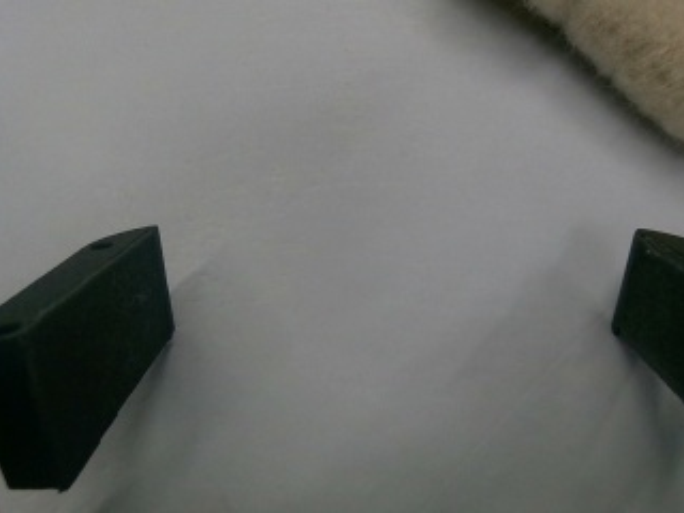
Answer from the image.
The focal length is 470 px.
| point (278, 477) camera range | 8.7 centimetres |
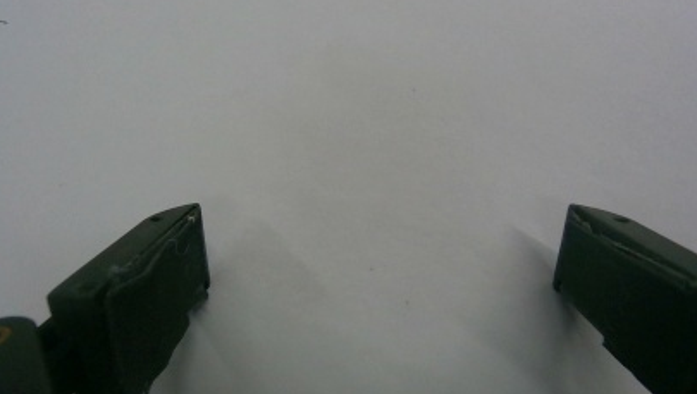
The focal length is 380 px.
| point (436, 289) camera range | 9.8 centimetres |
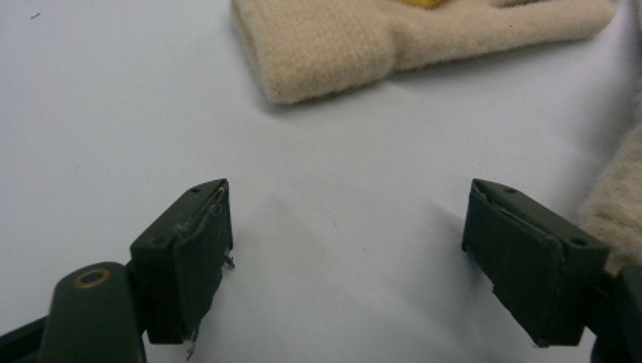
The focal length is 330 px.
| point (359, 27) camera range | 12.4 centimetres |
